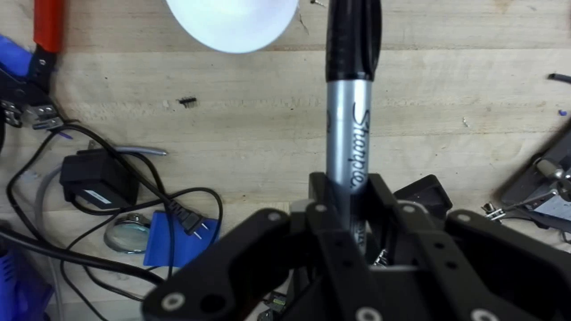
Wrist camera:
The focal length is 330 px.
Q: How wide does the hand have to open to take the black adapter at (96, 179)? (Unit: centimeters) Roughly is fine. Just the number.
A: 7
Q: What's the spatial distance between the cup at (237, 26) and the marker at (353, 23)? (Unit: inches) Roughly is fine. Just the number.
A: 3
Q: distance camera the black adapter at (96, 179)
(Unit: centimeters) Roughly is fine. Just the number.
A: 29
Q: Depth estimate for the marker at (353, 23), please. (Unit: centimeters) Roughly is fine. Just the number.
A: 14
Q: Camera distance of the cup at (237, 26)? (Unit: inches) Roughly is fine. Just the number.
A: 8
